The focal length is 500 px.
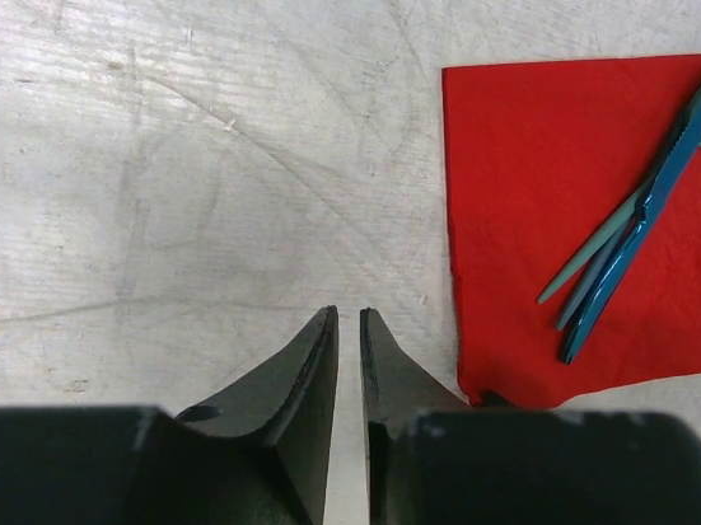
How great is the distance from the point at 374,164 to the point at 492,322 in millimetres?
113

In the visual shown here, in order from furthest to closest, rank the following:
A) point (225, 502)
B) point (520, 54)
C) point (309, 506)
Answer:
point (520, 54) → point (309, 506) → point (225, 502)

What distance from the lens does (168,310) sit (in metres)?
0.219

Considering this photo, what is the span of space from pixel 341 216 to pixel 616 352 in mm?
208

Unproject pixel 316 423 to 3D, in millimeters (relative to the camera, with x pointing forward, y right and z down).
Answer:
(99, -7, 32)

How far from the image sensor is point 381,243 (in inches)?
9.62

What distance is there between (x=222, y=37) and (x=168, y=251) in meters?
0.089

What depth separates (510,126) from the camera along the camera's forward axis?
0.826ft

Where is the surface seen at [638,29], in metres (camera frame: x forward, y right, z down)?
(0.264, 0.157, -0.127)

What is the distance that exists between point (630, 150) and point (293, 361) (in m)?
0.263

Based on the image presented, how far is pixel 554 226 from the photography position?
0.275 meters

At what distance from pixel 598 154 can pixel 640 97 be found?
0.134ft

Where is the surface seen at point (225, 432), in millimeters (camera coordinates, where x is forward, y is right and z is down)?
(65, -16, 22)

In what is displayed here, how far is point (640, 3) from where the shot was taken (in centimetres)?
26.1

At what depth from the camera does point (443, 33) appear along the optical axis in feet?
0.751

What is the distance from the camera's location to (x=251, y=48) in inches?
8.01

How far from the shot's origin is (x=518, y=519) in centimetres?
2.9

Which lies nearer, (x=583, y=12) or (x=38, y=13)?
(x=38, y=13)

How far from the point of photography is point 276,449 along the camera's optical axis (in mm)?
59

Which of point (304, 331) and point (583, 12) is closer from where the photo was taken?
point (304, 331)

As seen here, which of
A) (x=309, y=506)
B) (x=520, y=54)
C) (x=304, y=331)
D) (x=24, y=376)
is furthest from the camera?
(x=520, y=54)

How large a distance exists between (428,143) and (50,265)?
0.561 feet
